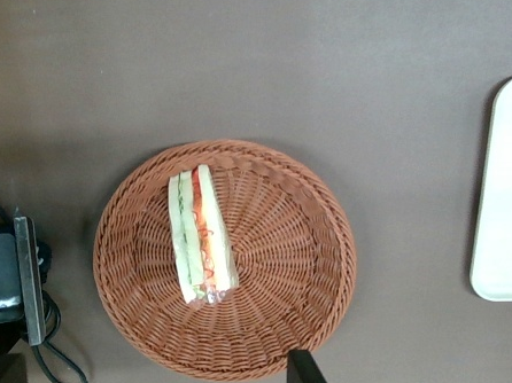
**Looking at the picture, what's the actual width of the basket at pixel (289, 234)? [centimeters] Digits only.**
29.1

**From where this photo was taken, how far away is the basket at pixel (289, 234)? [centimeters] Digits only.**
52.3

